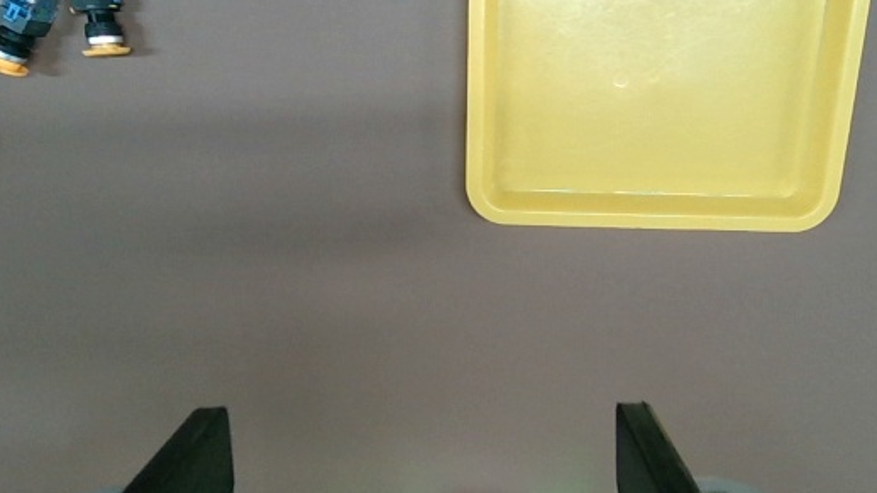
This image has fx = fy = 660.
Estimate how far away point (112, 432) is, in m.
0.705
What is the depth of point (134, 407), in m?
0.696
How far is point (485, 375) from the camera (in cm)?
66.6
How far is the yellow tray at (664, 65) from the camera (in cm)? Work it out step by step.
Physical span ≈ 33.1 cm
Edges: (469, 70), (855, 77)
Span in the image = √((855 - 469)² + (77 - 70)²) = 386 px
Depth = focal length · physical span / span in the image = 660 · 33.1 / 386 = 56.6 cm
